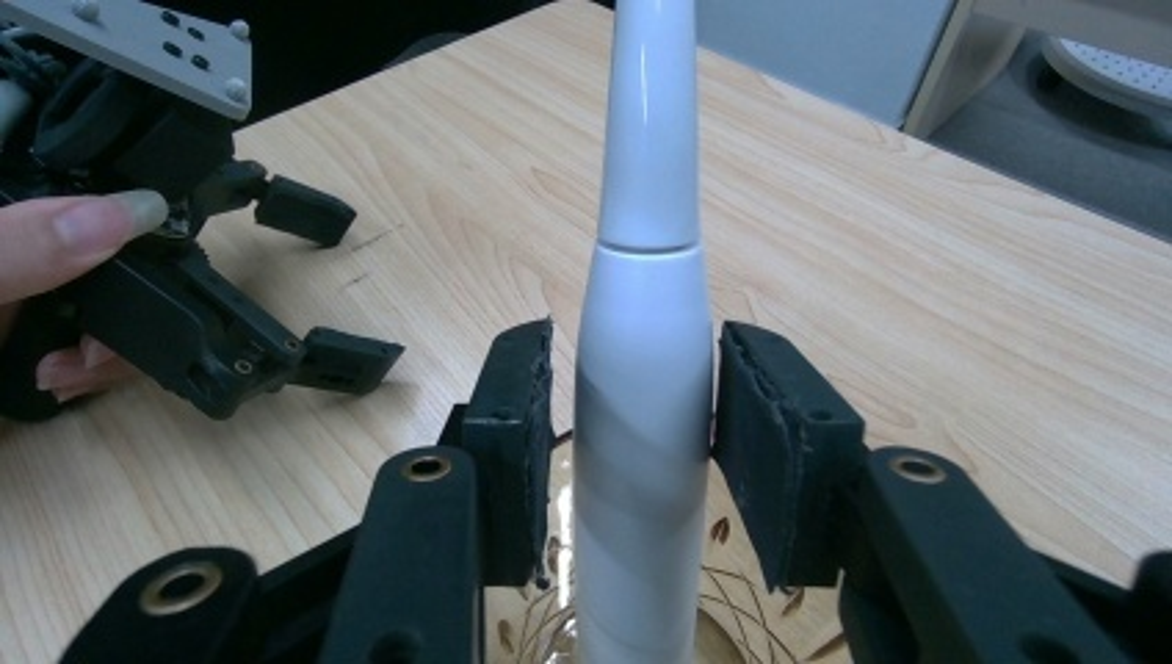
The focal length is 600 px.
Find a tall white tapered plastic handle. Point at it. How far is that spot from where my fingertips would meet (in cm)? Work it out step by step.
Where the fingertips would meet: pixel (632, 366), depth ≈ 11.2 cm
Tall white tapered plastic handle: pixel (645, 336), depth ≈ 8.5 cm
Ahead = object depth − fingertip depth = 8.5 − 11.2 = -2.7 cm
Right of the fingertips ≈ 0.0 cm
Down from the fingertips ≈ -0.6 cm
Total distance = √(ahead² + right² + down²) = √((-2.7)² + 0.0² + (-0.6)²) = 2.8 cm
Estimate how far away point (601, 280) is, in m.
0.088
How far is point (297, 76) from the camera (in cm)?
133.8
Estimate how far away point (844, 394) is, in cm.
24.2
